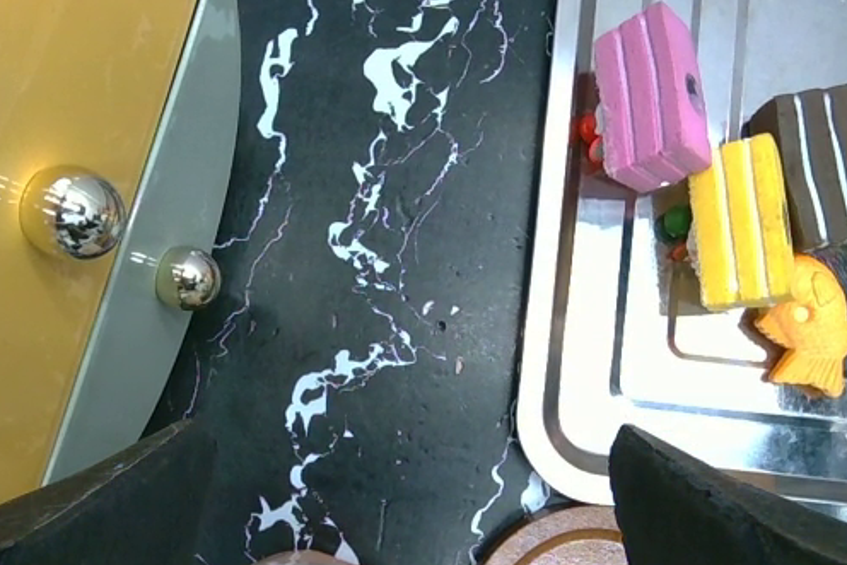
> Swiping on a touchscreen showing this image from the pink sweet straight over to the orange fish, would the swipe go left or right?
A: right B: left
A
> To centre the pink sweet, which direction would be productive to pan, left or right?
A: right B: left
A
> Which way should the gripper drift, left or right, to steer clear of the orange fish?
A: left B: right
A
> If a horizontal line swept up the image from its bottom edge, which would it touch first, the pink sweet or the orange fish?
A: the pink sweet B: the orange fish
B
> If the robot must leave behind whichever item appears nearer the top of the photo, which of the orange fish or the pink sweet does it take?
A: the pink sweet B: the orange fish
B
